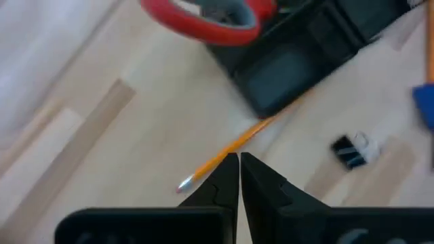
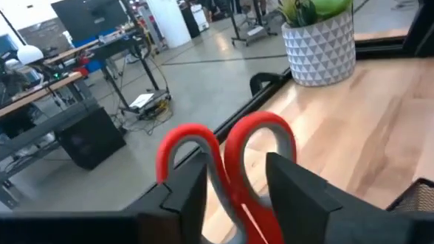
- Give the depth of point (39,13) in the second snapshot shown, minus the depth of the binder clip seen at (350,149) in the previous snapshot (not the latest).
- 375.5 cm
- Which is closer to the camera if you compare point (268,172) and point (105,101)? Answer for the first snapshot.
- point (268,172)
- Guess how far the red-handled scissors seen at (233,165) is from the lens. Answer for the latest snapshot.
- 10.3 cm
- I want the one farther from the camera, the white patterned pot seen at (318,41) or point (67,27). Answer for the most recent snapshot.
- point (67,27)
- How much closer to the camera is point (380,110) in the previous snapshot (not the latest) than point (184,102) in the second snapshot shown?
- 278.7 cm
